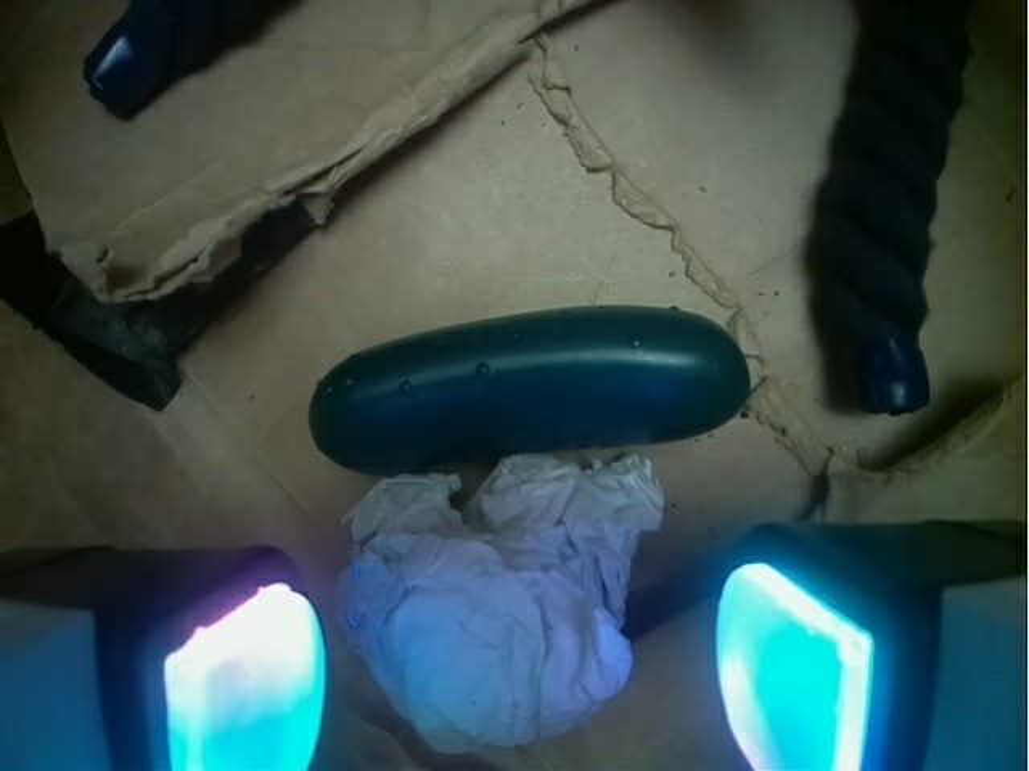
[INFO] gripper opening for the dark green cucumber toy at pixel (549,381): 23 millimetres
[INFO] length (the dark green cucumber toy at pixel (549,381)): 74 millimetres
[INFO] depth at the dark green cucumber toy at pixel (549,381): 85 millimetres
